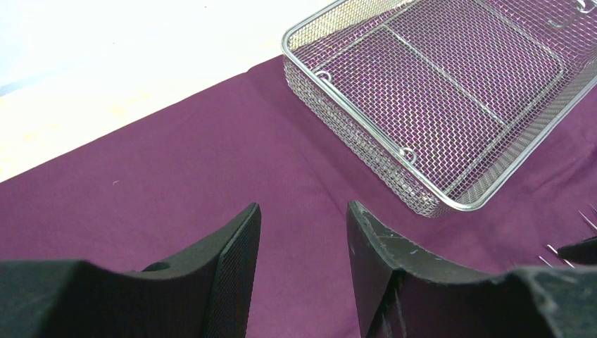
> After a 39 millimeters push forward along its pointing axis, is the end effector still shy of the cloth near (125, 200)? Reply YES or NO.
YES
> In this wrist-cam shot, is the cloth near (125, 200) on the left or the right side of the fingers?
left
